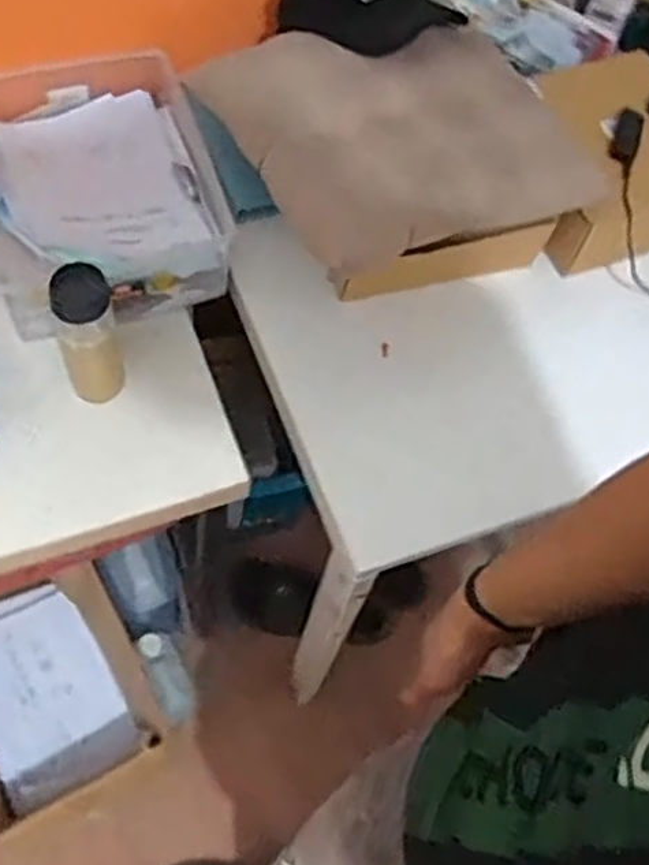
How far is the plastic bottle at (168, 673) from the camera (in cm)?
135.0
